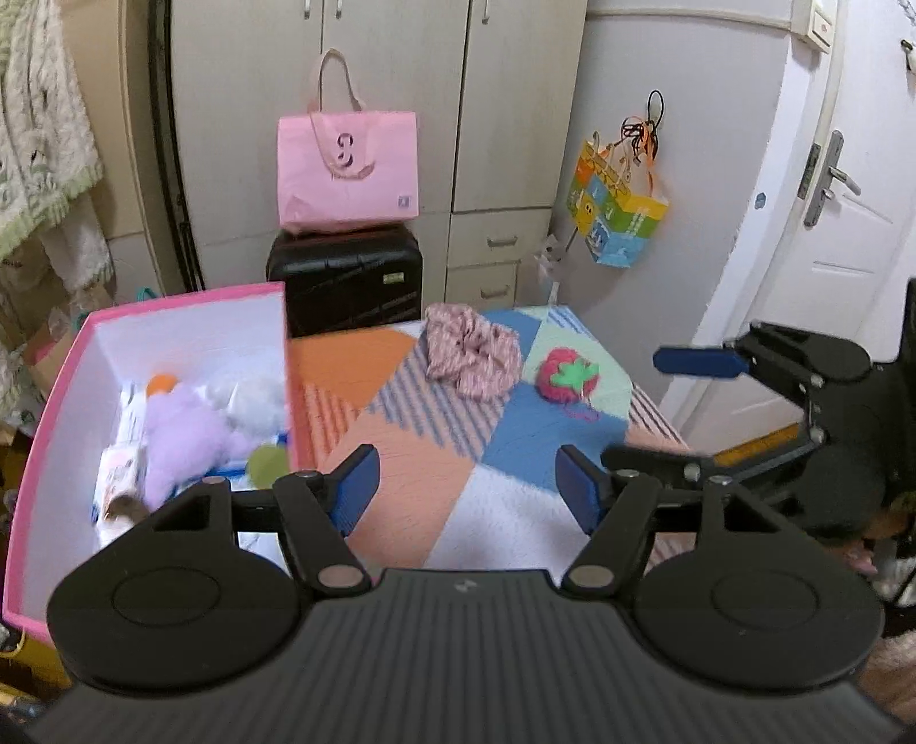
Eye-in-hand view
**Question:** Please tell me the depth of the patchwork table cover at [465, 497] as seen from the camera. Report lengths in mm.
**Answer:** 336 millimetres

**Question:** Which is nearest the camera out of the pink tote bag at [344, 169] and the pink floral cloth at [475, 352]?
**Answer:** the pink floral cloth

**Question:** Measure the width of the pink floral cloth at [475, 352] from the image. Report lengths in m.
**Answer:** 0.095 metres

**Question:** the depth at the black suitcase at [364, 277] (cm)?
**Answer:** 92.2 centimetres

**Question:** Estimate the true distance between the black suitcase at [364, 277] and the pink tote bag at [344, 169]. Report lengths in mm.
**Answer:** 251 millimetres

